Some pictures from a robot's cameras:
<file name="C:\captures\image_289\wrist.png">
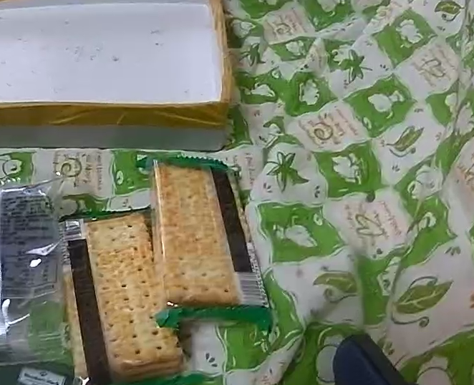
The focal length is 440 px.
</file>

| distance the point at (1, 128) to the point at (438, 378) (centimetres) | 26.3 |
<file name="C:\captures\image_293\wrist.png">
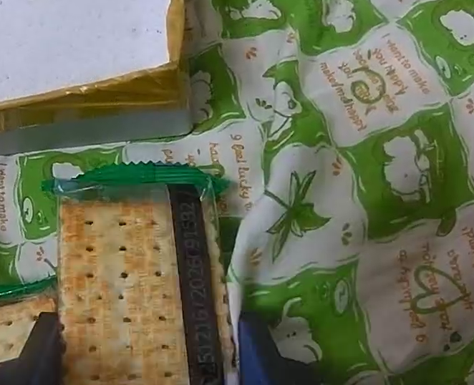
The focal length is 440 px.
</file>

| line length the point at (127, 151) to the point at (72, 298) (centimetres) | 6.6 |
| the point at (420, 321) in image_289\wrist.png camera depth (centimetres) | 14.0 |
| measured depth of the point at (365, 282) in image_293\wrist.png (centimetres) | 12.5 |
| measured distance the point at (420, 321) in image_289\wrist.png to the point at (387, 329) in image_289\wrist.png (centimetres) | 1.6 |
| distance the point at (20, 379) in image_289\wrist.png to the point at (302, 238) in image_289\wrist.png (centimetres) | 15.3 |
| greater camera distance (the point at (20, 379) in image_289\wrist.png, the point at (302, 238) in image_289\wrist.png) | point at (302, 238) in image_289\wrist.png |
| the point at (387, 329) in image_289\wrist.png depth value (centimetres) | 15.2 |
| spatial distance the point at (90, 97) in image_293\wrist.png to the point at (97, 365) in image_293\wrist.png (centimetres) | 8.0 |
